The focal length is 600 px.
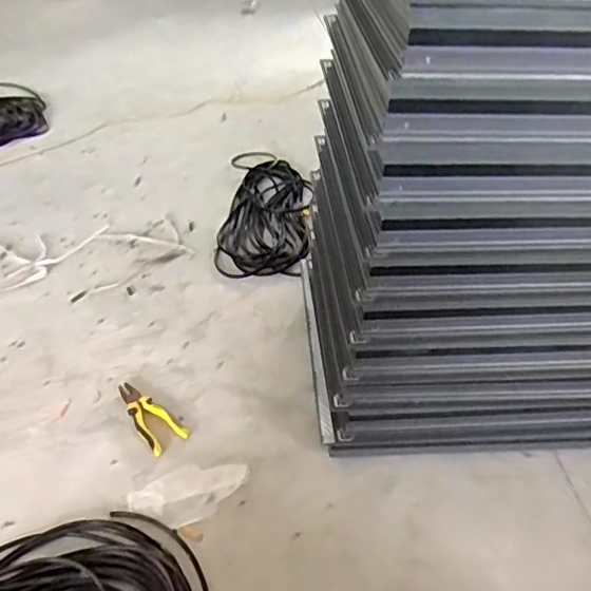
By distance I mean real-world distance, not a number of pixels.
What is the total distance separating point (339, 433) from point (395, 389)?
0.418ft

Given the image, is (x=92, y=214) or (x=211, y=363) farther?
(x=92, y=214)

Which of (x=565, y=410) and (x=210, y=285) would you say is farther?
(x=210, y=285)

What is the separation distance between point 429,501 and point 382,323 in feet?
1.279

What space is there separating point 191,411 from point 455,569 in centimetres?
55.9

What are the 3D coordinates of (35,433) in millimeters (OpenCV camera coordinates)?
(-476, 252, 1105)

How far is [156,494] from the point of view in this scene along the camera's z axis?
1.026 meters

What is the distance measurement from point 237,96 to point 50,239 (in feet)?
3.597

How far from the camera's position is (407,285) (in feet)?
2.830

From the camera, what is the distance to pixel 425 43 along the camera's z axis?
0.635 m

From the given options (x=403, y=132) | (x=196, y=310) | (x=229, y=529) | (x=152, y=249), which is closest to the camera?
(x=403, y=132)

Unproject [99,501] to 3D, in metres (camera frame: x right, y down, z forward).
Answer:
(-0.329, 0.347, 1.015)

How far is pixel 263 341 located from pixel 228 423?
24.2 centimetres

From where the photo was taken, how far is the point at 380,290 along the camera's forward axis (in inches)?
33.89

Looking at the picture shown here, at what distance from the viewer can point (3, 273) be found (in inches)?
55.89

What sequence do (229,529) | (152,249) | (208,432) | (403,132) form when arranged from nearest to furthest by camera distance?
(403,132)
(229,529)
(208,432)
(152,249)

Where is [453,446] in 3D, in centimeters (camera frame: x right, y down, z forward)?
(29.0, 27.8, 111.0)

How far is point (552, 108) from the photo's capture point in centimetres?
73.8

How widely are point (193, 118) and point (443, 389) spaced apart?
58.52 inches

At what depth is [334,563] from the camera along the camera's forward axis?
98.8cm

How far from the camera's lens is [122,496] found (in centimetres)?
102.2

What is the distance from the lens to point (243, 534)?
0.992 m
